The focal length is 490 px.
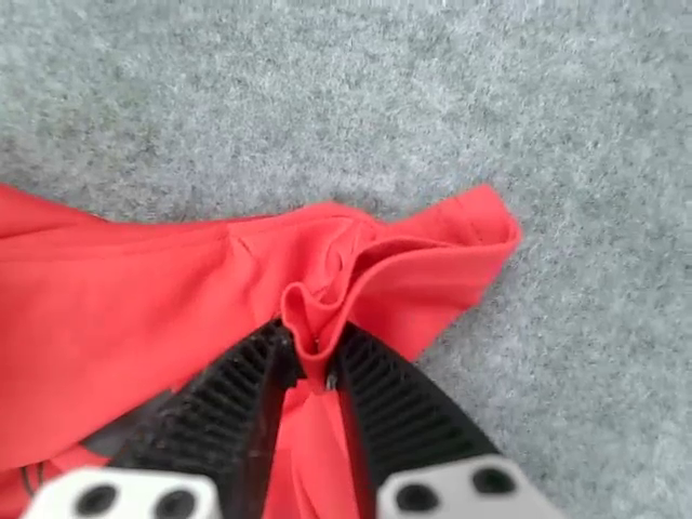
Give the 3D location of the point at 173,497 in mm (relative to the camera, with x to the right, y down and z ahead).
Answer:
(-25, 37, 74)

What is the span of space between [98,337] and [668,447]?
0.228 metres

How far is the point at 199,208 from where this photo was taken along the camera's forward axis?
180 millimetres

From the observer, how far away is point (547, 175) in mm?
184

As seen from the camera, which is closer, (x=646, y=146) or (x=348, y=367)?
(x=348, y=367)

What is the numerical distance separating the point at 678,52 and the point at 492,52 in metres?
0.070

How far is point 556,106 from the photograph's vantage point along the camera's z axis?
18.0 centimetres

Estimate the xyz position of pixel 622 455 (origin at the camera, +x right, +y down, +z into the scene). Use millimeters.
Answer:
(117, 84, 204)

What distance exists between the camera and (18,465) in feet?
0.558

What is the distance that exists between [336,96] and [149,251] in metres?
0.084

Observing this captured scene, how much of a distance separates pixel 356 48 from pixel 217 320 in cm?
10.6

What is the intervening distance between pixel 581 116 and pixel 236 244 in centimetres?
13.3

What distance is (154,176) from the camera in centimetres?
17.7

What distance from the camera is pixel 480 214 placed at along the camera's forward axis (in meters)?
0.162

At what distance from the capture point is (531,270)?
19.0 cm

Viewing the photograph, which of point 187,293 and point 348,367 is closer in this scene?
point 348,367

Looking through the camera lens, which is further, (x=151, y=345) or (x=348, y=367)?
(x=151, y=345)

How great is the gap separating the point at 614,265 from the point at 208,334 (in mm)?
154

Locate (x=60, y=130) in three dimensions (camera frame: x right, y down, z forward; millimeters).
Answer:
(-98, -43, 172)

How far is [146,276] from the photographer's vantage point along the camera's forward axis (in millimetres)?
162

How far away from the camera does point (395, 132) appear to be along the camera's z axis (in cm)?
17.9
